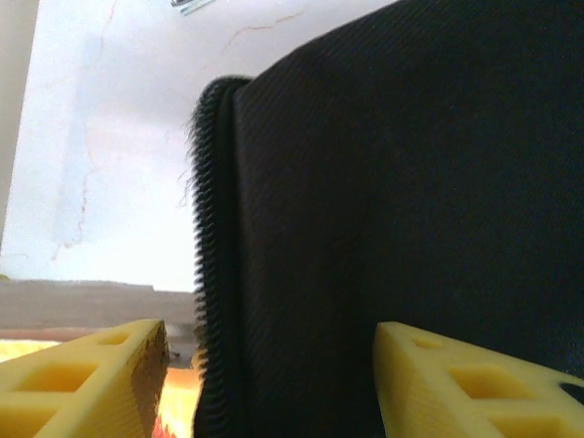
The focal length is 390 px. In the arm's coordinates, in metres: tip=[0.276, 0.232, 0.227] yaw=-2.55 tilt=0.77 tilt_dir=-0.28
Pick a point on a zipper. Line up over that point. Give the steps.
Zipper: at (220, 417)
Going straight down, the gripper lands at: (269, 338)
Gap right in the image: about 0.001 m
Gap up in the image: about -0.011 m
Image right, in the arm's axes = (cos(yaw), sin(yaw)) = (cos(-2.55), sin(-2.55)) = (-0.830, -0.558)
Image up, in the arm's axes = (-sin(yaw), cos(yaw)) = (0.558, -0.830)
Move = gap right * image right + gap up * image up = 0.001 * (-0.830, -0.558) + (-0.011) * (0.558, -0.830) = (-0.007, 0.009) m
Target = tip + move = (0.276, 0.232) + (-0.007, 0.009) = (0.269, 0.241) m
Length of the move = sqrt((-0.007)^2 + 0.009^2) = 0.011 m
Lined up to begin with (within 0.02 m)? 0.011 < 0.02, so yes
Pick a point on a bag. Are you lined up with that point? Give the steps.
Bag: at (390, 176)
Going straight down, the gripper lands at: (269, 338)
Gap right in the image: about 0.025 m
Gap up in the image: about 0.040 m
Image right, in the arm's axes = (cos(yaw), sin(yaw)) = (cos(-2.55), sin(-2.55)) = (-0.830, -0.558)
Image up, in the arm's axes = (-sin(yaw), cos(yaw)) = (0.558, -0.830)
Move = gap right * image right + gap up * image up = 0.025 * (-0.830, -0.558) + 0.040 * (0.558, -0.830) = (0.002, -0.047) m
Target = tip + move = (0.276, 0.232) + (0.002, -0.047) = (0.278, 0.185) m
Length of the move = sqrt(0.002^2 + (-0.047)^2) = 0.047 m
Lined up (within 0.02 m)? 0.047 >= 0.02, so no
